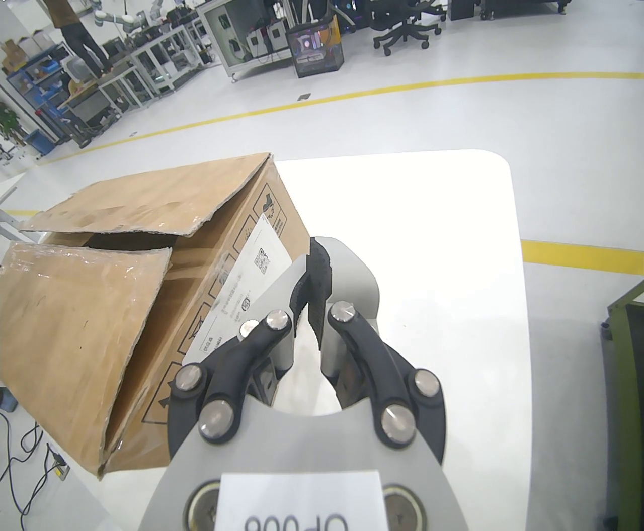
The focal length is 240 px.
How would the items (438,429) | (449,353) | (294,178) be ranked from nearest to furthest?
(438,429) < (449,353) < (294,178)

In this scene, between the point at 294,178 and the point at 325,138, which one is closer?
the point at 294,178

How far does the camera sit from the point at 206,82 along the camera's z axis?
3647 mm

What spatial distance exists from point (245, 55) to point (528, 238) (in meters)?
3.709

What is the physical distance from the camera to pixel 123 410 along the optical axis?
0.120m

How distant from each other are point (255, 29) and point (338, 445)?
390.2cm

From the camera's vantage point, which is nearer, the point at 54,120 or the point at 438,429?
the point at 438,429

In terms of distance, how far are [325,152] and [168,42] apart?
468.2cm

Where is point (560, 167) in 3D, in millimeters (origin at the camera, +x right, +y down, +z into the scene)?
(1151, -422, 984)

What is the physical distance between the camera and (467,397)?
203mm

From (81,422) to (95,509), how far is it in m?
1.261

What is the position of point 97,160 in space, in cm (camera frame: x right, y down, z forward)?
(-286.7, -135.4, 314.8)

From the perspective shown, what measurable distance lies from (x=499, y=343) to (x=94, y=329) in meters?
0.322

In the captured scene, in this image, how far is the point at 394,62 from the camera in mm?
2107

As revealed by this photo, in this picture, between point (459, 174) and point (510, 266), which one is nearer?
point (510, 266)

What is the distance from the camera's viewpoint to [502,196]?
300 millimetres

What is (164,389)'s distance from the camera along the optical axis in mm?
135

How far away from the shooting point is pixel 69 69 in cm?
363.5

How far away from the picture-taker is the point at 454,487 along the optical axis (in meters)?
0.172

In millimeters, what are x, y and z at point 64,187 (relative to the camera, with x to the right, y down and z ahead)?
(-3135, -941, 2948)

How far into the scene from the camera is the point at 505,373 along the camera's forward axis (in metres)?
0.203

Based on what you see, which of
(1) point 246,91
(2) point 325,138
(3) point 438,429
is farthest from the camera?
(1) point 246,91

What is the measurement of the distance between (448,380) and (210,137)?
8.993 ft
